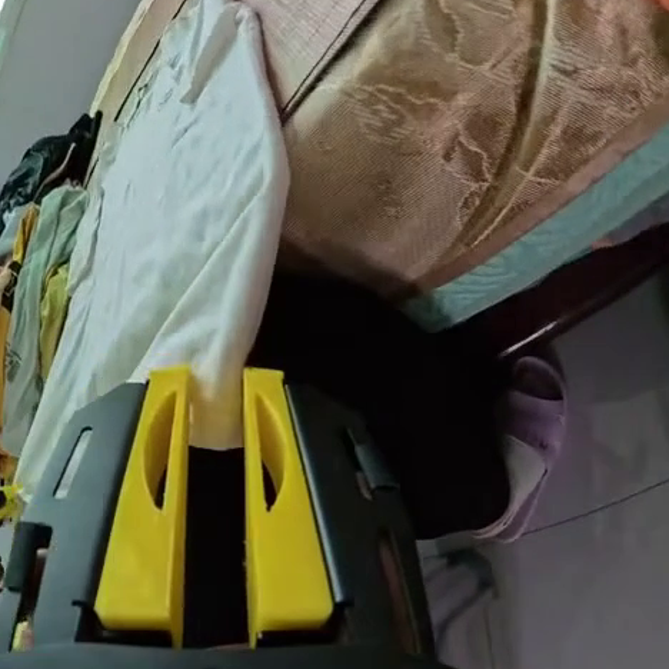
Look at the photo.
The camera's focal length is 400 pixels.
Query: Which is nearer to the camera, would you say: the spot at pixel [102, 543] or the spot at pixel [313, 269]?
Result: The spot at pixel [102, 543]
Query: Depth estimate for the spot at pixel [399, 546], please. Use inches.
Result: Roughly 2.8 inches
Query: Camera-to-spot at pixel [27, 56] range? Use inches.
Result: Roughly 58.2 inches
